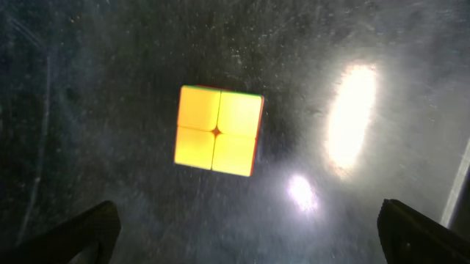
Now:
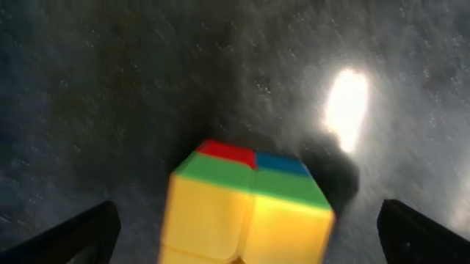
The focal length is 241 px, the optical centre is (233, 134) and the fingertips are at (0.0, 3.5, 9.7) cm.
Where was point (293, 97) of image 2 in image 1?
[254, 54]
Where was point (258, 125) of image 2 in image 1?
[232, 73]
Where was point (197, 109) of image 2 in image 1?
[195, 66]
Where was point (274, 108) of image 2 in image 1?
[242, 62]
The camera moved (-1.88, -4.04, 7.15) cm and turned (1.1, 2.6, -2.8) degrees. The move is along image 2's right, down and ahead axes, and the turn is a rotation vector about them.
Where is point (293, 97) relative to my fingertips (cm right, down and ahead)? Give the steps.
In image 1: (254, 54)
Lens distortion: small
Corrected for the turn = (254, 54) rotated by (-1.1, -2.6, 2.8) degrees = (247, 60)
Parallax in x = 247 - 293 = -46 px
Pixels from centre = 247 - 233 = 14 px
Depth = (focal length * move right - pixels from centre * move ahead) / parallax = (241 * (-1.88) - 14 * 7.15) / (-46) = (-453.08 - 100.1) / (-46) = -553.18 / (-46) = 12.0 cm
Right of the camera = (x - centre x) * depth / focal length = (293 - 233) * 12.0 / 241 = 3.0 cm
Down from the camera = (y - centre y) * depth / focal length = (97 - 134) * 12.0 / 241 = -1.8 cm
From the fingertips = (right, down, depth) - fingertips = (3.0, -1.8, 12.0) - (0.0, 3.5, 9.7) = (3.0, -5.3, 2.3) cm
If I closed now, would that point be between the fingertips? no
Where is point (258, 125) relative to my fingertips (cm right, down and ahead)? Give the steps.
In image 1: (232, 73)
Lens distortion: small
Corrected for the turn = (232, 73) rotated by (-1.1, -2.6, 2.8) degrees = (224, 78)
Parallax in y = 78 - 125 = -47 px
Pixels from centre = 78 - 134 = -56 px
Depth = (focal length * move down - pixels from centre * move ahead) / parallax = (241 * (-4.04) - (-56) * 7.15) / (-47) = (-973.64 - (-400.4)) / (-47) = -573.24 / (-47) = 12.2 cm
Right of the camera = (x - centre x) * depth / focal length = (258 - 233) * 12.2 / 241 = 1.3 cm
Down from the camera = (y - centre y) * depth / focal length = (125 - 134) * 12.2 / 241 = -0.5 cm
From the fingertips = (right, down, depth) - fingertips = (1.3, -0.5, 12.2) - (0.0, 3.5, 9.7) = (1.3, -4.0, 2.5) cm
If I closed now, would that point be between the fingertips? no
